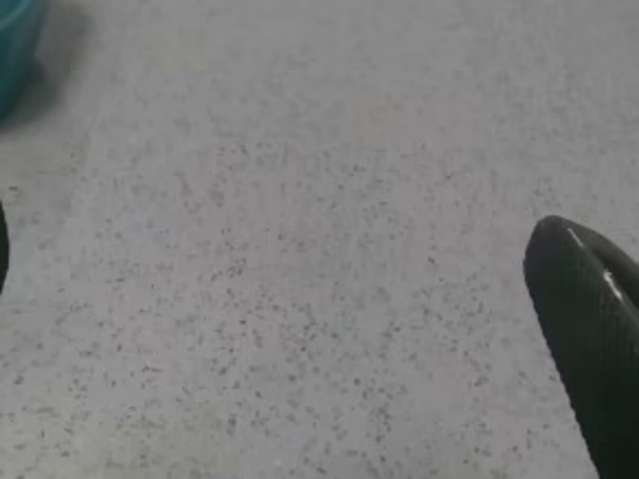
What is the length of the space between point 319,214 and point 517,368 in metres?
0.134

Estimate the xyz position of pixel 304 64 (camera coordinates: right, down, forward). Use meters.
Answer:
(-0.013, -0.128, 0.532)

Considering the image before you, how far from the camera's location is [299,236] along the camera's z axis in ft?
1.290

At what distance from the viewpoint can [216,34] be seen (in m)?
0.558

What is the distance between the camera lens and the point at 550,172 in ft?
1.500

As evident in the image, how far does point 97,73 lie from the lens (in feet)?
1.651

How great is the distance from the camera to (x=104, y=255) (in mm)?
366

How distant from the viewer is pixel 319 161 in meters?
0.445

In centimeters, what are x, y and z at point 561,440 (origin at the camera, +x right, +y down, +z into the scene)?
(9.9, 8.4, 31.4)

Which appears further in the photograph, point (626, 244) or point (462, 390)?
point (626, 244)

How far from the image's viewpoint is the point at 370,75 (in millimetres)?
528

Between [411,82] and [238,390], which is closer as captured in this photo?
[238,390]

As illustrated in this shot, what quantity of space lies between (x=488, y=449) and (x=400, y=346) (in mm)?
61

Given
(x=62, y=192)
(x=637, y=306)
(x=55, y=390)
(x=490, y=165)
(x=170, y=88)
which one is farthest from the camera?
(x=170, y=88)

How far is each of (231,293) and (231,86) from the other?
198 mm

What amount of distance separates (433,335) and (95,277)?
170 mm

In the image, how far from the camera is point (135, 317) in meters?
0.338

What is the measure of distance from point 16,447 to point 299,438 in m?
0.119

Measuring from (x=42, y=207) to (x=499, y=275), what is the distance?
0.824 ft

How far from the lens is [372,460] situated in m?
0.295

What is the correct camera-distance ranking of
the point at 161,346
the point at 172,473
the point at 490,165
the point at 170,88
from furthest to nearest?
the point at 170,88
the point at 490,165
the point at 161,346
the point at 172,473

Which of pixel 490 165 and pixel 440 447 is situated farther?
pixel 490 165

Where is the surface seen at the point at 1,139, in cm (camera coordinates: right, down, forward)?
(-20.4, -6.5, 43.5)
